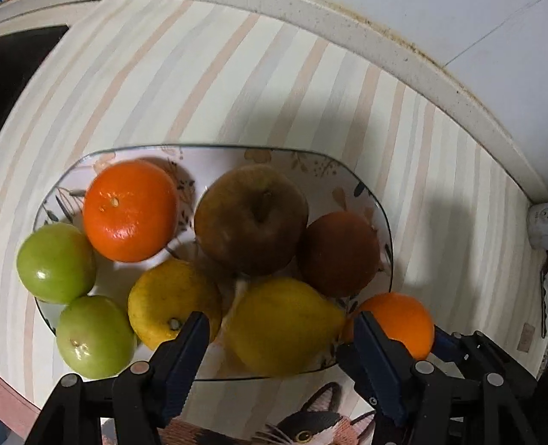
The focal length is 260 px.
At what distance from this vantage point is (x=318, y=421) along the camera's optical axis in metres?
0.185

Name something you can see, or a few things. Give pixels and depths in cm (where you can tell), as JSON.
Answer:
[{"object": "brown apple", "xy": [251, 218], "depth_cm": 13.3}, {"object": "orange mandarin", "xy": [130, 210], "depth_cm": 12.8}, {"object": "yellow citrus", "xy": [173, 303], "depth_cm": 12.1}, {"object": "white wall ledge", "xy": [321, 14]}, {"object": "dark orange fruit", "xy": [338, 253], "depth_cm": 14.6}, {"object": "yellow pear", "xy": [285, 324], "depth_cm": 12.6}]

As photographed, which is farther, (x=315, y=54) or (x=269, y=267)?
(x=315, y=54)

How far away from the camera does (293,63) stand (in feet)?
0.730

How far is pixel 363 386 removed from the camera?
0.113m

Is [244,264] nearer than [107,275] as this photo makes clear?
Yes

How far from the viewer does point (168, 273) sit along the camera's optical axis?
132 mm

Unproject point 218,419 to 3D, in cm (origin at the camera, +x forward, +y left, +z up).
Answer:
(17.0, 4.8, -16.2)

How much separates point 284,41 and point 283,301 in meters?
0.246

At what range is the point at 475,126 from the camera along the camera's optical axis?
24.8 cm

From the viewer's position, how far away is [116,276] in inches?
6.51

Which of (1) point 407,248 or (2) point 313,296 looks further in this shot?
(1) point 407,248

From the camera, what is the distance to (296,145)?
212 mm

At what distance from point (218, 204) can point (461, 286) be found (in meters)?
0.270

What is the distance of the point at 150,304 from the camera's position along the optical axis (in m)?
0.119

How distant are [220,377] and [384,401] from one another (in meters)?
0.151

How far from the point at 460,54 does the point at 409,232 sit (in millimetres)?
204

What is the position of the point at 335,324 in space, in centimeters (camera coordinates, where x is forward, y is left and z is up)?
(13.8, -3.5, -5.7)
